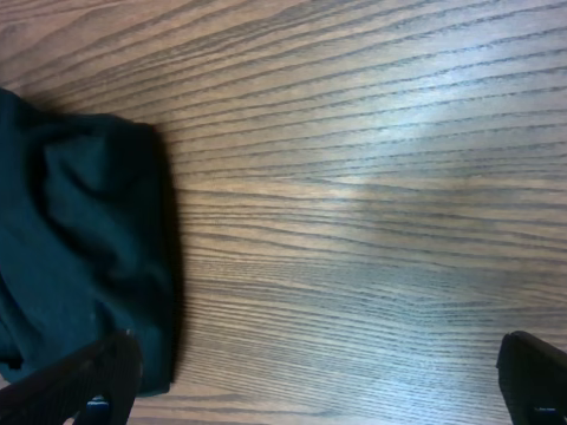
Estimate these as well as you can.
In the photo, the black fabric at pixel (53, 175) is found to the left of the gripper.
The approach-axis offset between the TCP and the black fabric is 6 inches.
